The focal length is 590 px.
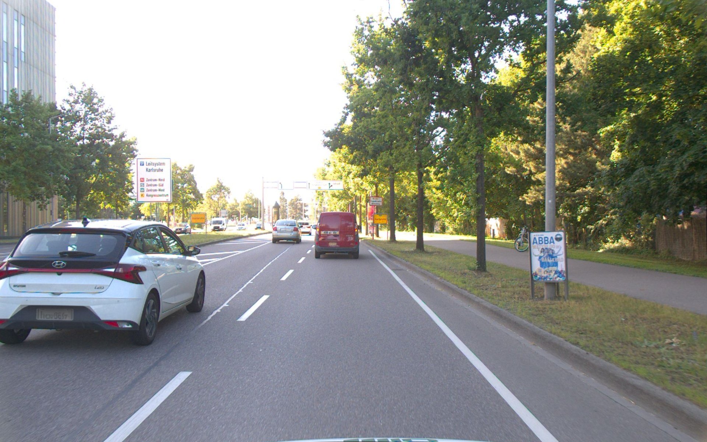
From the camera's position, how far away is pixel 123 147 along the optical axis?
5420cm

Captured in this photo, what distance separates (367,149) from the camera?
36.3 m

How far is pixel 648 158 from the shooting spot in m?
17.1

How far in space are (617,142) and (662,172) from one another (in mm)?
6283

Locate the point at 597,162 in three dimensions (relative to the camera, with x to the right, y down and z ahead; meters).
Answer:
(10.82, -2.39, 27.04)

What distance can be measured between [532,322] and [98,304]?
5450mm

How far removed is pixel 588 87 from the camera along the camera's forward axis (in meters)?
14.5

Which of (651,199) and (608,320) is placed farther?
(651,199)

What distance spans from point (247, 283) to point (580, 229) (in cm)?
3019

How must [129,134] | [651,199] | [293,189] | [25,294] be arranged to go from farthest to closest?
[293,189] > [129,134] > [651,199] > [25,294]

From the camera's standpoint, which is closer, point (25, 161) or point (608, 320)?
point (608, 320)

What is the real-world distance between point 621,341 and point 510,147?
101 ft

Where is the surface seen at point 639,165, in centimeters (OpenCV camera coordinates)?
(809, -142, 1718)

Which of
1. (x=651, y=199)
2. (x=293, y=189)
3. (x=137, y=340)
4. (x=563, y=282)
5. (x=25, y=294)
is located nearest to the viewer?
(x=25, y=294)

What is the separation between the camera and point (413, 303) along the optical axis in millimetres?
10942

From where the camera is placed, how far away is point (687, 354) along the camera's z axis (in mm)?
6141

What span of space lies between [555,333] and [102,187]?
5421cm

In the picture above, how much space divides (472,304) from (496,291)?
825 millimetres

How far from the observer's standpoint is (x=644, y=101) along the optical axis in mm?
18755

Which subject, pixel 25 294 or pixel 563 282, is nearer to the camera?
pixel 25 294

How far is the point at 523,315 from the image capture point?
28.6ft

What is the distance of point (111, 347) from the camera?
613cm

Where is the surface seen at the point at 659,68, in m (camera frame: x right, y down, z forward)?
(7.66, -3.63, 15.19)
